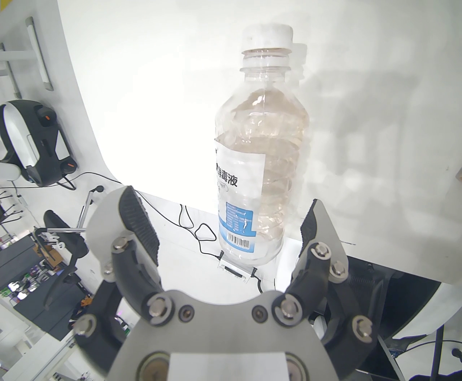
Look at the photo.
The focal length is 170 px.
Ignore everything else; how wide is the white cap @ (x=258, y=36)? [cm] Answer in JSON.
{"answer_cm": 1.1}

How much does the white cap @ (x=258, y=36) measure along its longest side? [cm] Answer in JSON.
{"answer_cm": 2.5}

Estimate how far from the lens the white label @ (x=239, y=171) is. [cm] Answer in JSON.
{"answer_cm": 10.8}

